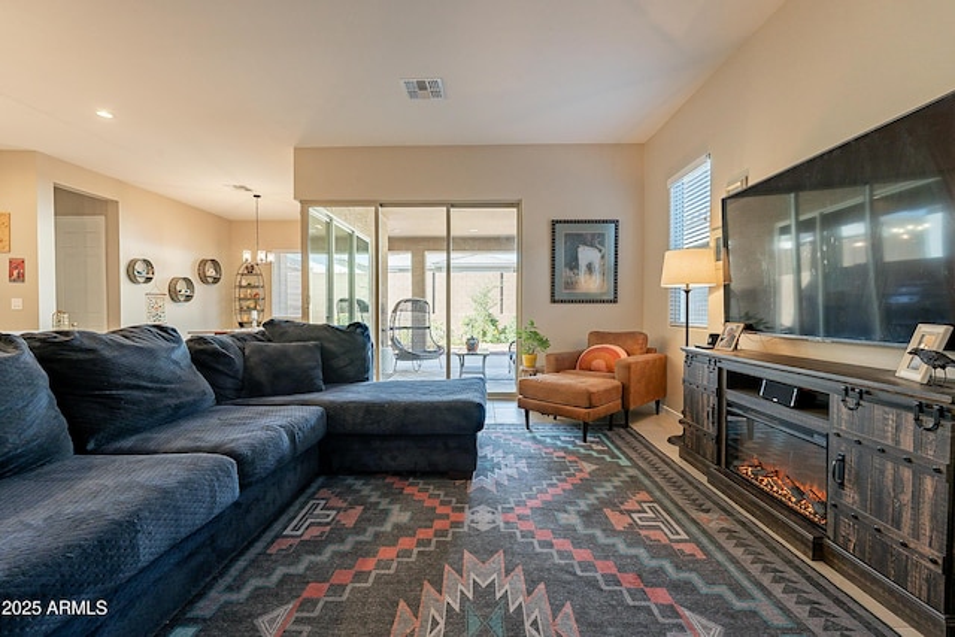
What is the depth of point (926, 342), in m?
1.484
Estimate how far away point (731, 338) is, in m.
2.693
